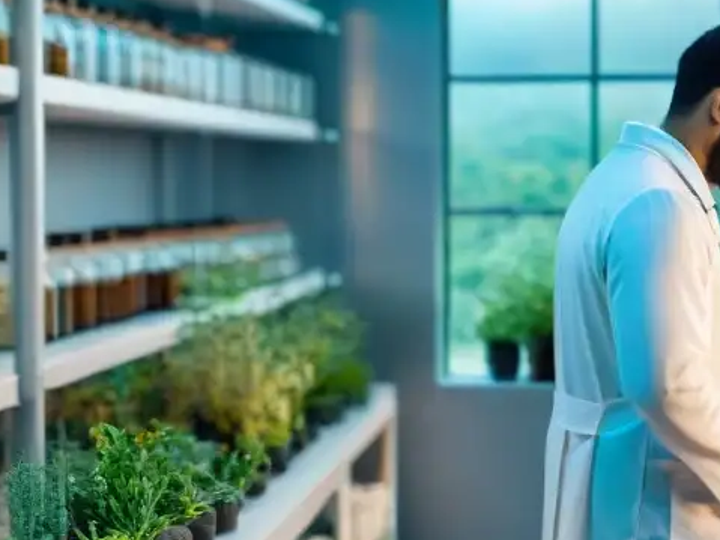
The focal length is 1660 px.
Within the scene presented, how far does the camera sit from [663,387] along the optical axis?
2545mm

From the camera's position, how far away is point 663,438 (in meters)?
2.62

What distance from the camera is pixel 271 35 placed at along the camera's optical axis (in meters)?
5.68

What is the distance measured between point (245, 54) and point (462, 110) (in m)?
0.77

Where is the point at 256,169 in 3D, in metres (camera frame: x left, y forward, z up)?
(0.35, 5.71, 0.34)

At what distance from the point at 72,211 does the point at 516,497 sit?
1.84m

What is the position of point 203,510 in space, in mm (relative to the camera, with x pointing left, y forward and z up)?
(270, 2891, -417)

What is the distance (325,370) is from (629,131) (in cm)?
196

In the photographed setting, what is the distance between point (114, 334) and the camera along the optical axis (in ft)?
11.8

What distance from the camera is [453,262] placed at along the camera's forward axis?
5.81m

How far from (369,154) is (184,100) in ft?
5.11

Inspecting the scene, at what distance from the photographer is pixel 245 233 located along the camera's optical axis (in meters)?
4.92

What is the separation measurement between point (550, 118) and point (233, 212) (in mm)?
1143

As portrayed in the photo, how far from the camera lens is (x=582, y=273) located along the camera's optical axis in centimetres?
276

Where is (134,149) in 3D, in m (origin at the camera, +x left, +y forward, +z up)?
(0.68, 5.11, 0.36)

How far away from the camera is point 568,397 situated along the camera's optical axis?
288 centimetres

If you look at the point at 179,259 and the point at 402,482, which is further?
the point at 402,482

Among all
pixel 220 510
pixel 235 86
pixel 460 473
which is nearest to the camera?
pixel 220 510

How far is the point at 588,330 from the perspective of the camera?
278cm

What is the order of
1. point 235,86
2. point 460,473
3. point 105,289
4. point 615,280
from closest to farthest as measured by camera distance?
point 615,280
point 105,289
point 235,86
point 460,473

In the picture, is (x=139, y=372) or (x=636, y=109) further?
(x=636, y=109)

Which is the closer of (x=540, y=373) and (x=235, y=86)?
(x=235, y=86)

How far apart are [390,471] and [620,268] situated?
2.78 m
